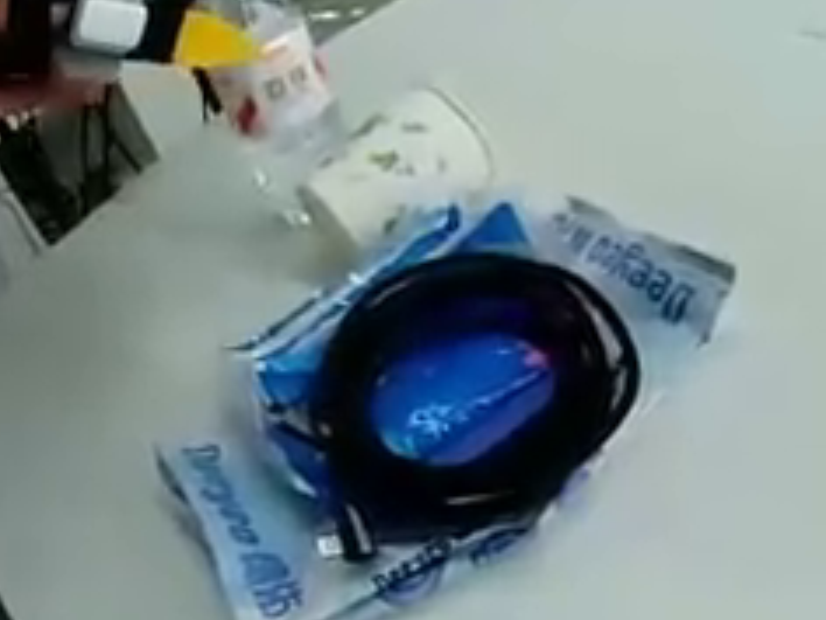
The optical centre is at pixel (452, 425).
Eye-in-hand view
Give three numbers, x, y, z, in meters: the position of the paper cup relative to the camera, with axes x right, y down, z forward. [-0.033, -0.108, 0.333]
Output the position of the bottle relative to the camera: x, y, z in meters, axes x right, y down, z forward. [-0.106, -0.151, 0.353]
